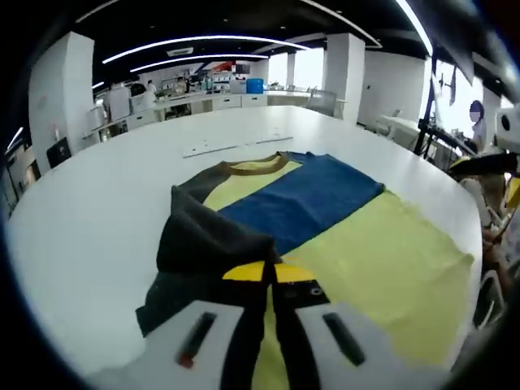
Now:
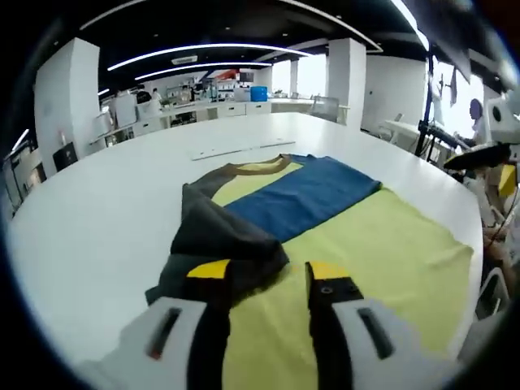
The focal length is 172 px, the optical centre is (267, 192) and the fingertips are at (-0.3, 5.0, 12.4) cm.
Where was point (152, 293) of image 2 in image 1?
[142, 312]
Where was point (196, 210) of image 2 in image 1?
[185, 216]
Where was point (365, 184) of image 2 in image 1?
[367, 187]
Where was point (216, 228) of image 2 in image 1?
[209, 238]
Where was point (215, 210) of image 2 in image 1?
[207, 215]
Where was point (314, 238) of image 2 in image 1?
[316, 248]
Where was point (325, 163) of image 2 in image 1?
[325, 162]
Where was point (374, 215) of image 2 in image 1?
[377, 221]
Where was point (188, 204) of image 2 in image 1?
[177, 209]
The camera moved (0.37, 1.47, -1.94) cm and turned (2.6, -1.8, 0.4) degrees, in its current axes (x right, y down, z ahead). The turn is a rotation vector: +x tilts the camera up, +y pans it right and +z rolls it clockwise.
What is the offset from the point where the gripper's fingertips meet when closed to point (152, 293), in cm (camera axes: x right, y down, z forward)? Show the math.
Same point in image 1: (142, 312)
Lens distortion: too large to triangulate
Estimated depth ≈ 11.1 cm
Right of the camera ≈ -10.5 cm
Down from the camera ≈ 9.2 cm
Offset = (right, down, depth) - fingertips = (-10.5, 9.2, 11.1) - (-0.3, 5.0, 12.4) = (-10.2, 4.2, -1.3) cm
If I closed now, would that point be between the fingertips? no
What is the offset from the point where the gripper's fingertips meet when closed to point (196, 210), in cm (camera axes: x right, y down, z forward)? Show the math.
Same point in image 1: (185, 216)
Lens distortion: too large to triangulate
Estimated depth ≈ 17.0 cm
Right of the camera ≈ -7.5 cm
Down from the camera ≈ 1.8 cm
Offset = (right, down, depth) - fingertips = (-7.5, 1.8, 17.0) - (-0.3, 5.0, 12.4) = (-7.2, -3.2, 4.6) cm
If I closed now, would that point be between the fingertips? no
